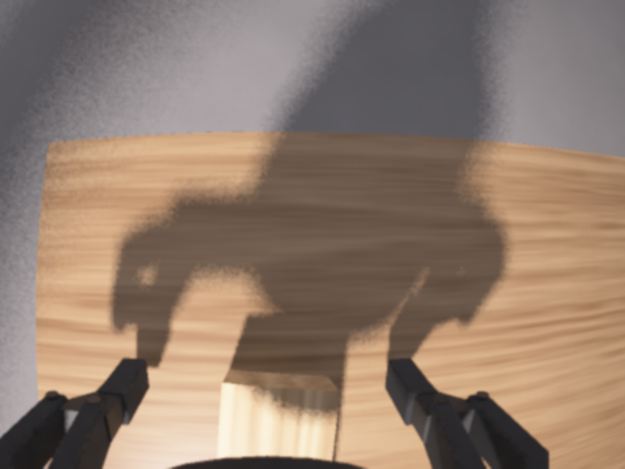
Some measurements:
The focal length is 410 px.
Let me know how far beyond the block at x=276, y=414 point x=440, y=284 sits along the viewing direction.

Along the optical axis, point x=440, y=284 is offset behind the block at x=276, y=414 by 0.043 m.

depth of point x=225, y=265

Relative to the camera, point x=225, y=265 sits at a depth of 0.160 m.

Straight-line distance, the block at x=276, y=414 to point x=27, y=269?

Point x=27, y=269 lies at a distance from the block at x=276, y=414 of about 0.125 m.

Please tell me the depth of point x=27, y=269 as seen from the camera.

In camera coordinates, point x=27, y=269 has a depth of 0.148 m.

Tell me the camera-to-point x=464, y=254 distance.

In this image, the depth of point x=464, y=254 is roughly 0.173 m.

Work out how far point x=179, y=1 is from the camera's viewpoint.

Point x=179, y=1 has a depth from the camera of 0.177 m.

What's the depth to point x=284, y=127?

From where the picture was taken, point x=284, y=127 is about 0.172 m away.

